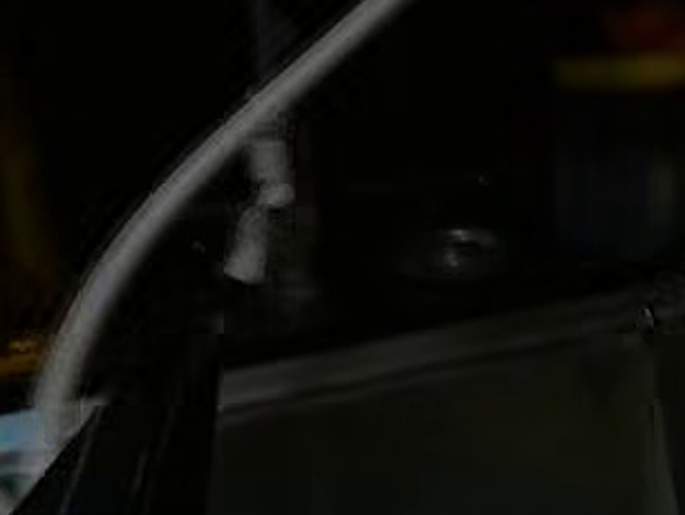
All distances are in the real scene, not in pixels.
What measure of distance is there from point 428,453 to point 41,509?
434 mm

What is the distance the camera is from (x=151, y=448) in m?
0.08

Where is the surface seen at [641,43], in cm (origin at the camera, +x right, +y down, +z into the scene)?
(17.3, -12.4, 51.7)

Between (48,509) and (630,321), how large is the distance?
0.48 meters

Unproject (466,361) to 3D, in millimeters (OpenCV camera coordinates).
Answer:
(68, 55, 494)

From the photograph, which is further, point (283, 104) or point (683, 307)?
point (683, 307)

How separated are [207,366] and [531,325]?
435 mm

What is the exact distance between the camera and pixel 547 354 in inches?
19.58

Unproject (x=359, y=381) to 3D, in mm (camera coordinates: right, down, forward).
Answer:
(10, 64, 483)

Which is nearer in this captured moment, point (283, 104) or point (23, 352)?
point (283, 104)

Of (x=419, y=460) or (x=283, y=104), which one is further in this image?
(x=419, y=460)

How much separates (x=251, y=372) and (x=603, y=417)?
0.20 metres

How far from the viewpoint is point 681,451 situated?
10.0 cm

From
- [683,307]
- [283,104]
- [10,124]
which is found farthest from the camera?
[683,307]

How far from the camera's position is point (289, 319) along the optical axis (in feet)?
1.69

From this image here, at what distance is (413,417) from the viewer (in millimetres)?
487

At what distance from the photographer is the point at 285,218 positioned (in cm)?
48.0

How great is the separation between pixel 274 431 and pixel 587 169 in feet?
0.82

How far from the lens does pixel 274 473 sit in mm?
475

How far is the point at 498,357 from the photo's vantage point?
1.630ft

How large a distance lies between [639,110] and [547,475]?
0.22 m

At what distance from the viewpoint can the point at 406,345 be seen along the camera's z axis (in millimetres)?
496

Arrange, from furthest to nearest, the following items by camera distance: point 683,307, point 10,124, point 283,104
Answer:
point 683,307 → point 10,124 → point 283,104
